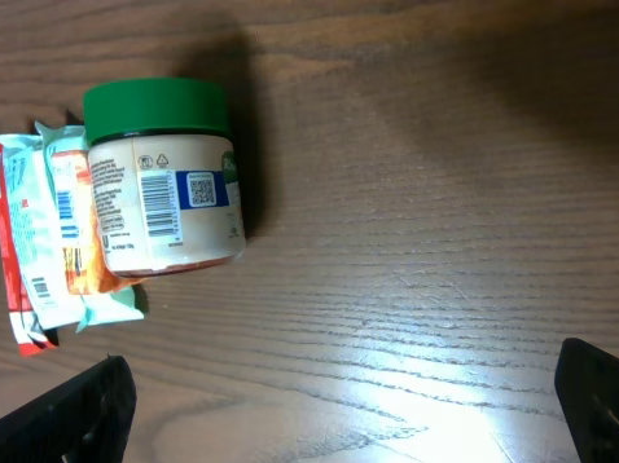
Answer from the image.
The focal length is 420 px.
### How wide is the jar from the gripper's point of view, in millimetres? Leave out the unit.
63

